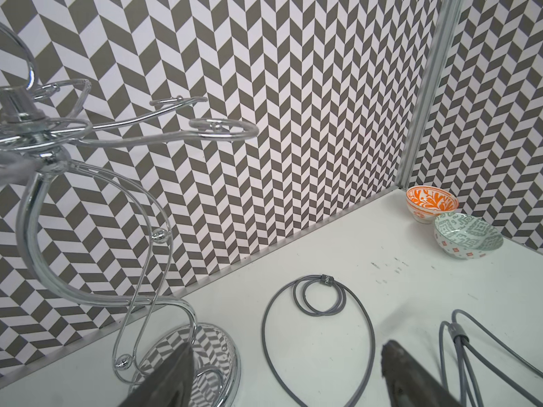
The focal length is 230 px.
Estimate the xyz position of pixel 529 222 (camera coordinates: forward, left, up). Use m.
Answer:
(0.508, -0.595, -0.039)

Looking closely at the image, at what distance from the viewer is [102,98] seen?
11.02 inches

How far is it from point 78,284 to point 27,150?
301 mm

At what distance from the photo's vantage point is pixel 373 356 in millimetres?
321

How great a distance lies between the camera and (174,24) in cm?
28.9

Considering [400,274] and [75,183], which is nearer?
[75,183]

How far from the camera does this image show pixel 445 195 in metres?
0.551

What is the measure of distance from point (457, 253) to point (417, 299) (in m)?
0.128

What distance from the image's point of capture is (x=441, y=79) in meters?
0.580

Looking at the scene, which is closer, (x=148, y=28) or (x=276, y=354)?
(x=148, y=28)

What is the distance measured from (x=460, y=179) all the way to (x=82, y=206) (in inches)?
31.92

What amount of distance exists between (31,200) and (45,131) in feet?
0.135

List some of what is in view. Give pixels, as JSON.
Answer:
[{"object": "chrome wire stand", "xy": [33, 218]}, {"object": "coiled grey cable", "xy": [319, 292]}]

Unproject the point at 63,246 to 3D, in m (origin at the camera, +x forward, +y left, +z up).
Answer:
(0.314, 0.283, -0.056)

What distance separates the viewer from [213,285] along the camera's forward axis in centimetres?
44.3

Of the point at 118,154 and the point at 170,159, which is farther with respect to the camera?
the point at 170,159

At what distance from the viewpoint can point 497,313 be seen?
36.5cm

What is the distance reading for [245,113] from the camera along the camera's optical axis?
0.379 metres
